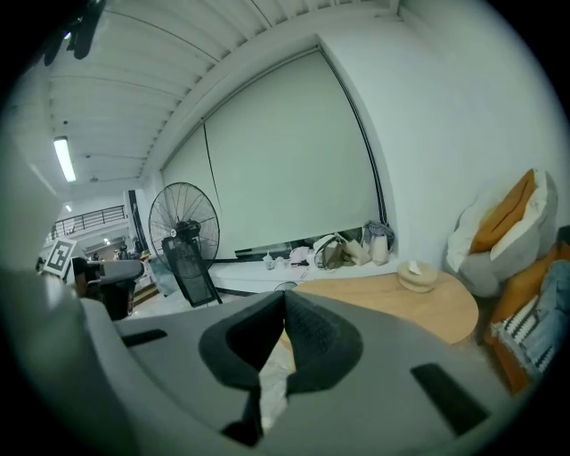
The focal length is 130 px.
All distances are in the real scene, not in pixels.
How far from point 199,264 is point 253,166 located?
1.076 meters

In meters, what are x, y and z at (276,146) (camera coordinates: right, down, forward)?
(-0.083, -0.781, 1.193)

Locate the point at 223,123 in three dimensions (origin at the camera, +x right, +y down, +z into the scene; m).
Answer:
(-0.753, -1.279, 1.337)

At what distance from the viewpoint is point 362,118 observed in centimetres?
81.8

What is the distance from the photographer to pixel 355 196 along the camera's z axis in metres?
1.066

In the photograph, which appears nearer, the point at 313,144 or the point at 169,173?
the point at 313,144

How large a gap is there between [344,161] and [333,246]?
721 mm

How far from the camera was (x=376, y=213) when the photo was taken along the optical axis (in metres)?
1.038

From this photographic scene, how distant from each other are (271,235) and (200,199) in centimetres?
78.5

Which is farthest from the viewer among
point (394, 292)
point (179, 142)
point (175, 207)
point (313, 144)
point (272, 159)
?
point (179, 142)

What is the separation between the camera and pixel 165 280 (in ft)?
6.438

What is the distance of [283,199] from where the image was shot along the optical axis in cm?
129.4

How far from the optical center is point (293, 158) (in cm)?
116.8

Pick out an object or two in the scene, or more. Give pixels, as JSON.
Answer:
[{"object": "table", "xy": [419, 307]}]

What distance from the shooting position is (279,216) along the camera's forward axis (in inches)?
53.35

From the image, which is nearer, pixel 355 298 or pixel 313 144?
pixel 355 298

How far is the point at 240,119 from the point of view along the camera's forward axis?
125.2 cm

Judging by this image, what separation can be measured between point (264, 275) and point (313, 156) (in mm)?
1259
